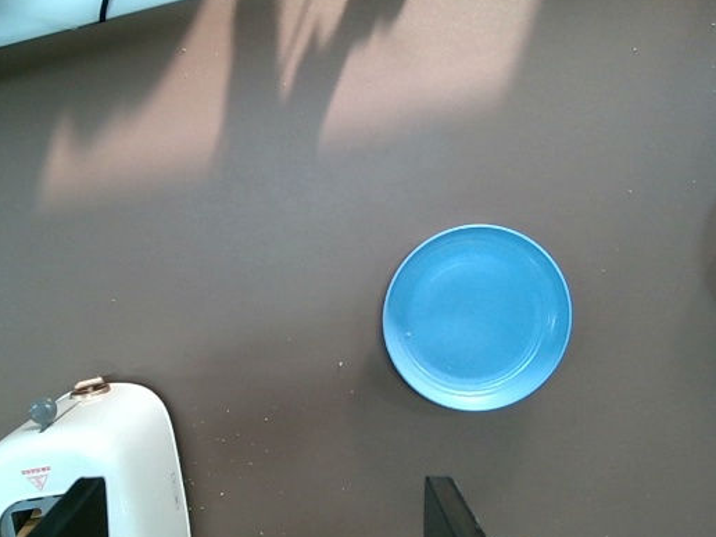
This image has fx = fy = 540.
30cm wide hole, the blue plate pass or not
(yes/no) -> yes
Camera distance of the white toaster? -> 45.4cm
